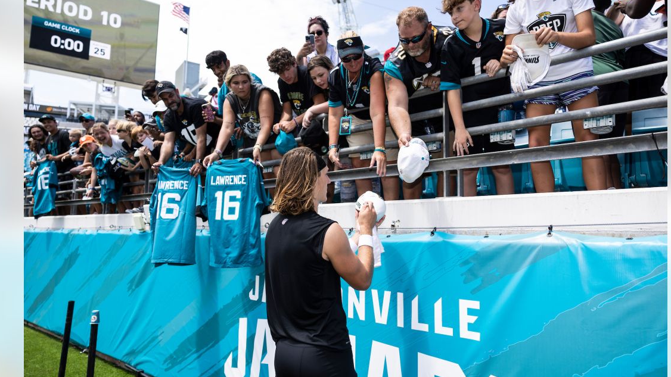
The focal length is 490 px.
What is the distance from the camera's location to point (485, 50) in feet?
11.1

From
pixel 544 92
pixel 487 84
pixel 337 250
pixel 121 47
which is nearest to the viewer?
pixel 337 250

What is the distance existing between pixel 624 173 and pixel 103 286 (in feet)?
20.7

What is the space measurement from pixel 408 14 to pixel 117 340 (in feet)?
17.3

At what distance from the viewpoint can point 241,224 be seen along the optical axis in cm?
440

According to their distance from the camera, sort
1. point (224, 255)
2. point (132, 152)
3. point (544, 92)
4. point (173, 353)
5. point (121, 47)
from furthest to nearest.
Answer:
point (121, 47)
point (132, 152)
point (173, 353)
point (224, 255)
point (544, 92)

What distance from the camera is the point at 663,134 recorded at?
2302mm

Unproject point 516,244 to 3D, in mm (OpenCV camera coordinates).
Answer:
(997, 309, 2690)

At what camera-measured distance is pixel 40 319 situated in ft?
27.3

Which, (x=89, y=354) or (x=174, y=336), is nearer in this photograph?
(x=89, y=354)

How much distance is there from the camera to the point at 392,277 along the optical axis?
3.37 m

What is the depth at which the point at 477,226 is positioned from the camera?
306 centimetres

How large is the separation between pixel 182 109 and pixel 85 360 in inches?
140

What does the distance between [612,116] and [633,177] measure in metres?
1.02

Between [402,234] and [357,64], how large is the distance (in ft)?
4.58

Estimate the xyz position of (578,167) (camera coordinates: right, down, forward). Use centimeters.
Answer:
(195, -17, 391)

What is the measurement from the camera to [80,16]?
24.6 meters

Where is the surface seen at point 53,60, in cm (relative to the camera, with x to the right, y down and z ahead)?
(-1365, -622, 2400)

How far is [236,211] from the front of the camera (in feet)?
14.6

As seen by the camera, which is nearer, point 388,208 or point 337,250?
point 337,250

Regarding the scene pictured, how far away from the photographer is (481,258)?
2848 millimetres

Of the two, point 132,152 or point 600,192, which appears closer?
point 600,192

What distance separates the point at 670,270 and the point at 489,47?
9.27ft
